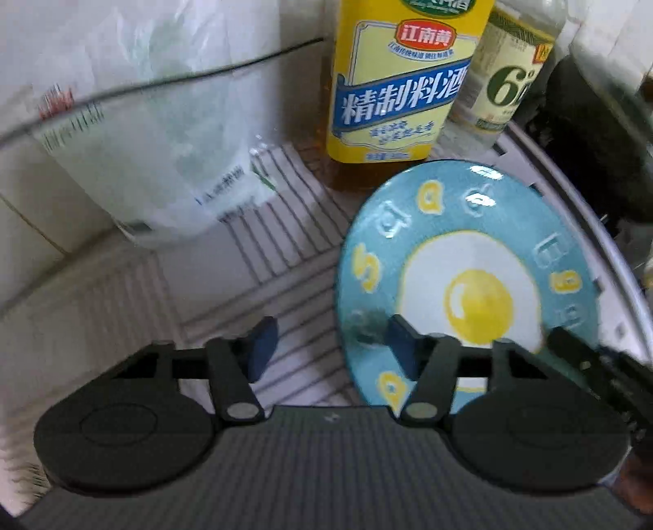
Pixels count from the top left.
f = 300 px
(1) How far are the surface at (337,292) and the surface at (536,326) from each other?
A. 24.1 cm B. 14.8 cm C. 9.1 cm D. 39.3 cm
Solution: B
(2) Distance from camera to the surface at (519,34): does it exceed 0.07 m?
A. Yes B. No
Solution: A
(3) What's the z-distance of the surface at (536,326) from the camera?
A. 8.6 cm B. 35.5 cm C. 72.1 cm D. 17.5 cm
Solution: D
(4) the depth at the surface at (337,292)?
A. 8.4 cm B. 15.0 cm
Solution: B
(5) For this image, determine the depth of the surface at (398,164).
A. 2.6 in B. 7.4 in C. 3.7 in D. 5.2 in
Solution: B
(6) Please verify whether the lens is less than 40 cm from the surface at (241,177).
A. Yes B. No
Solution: A
